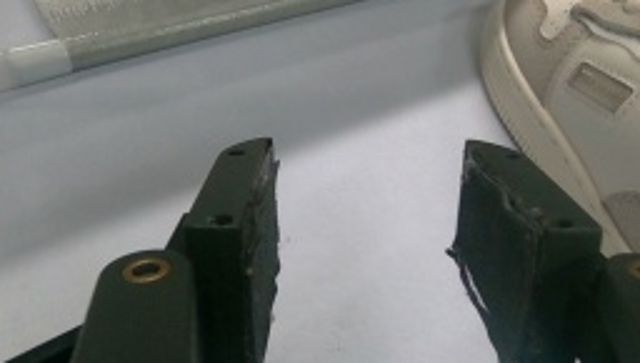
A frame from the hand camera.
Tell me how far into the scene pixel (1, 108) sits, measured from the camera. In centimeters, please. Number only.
17.0
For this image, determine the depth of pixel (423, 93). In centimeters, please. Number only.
21.6
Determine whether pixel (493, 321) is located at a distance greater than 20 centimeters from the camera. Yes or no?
No
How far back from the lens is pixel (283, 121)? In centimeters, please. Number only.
19.2
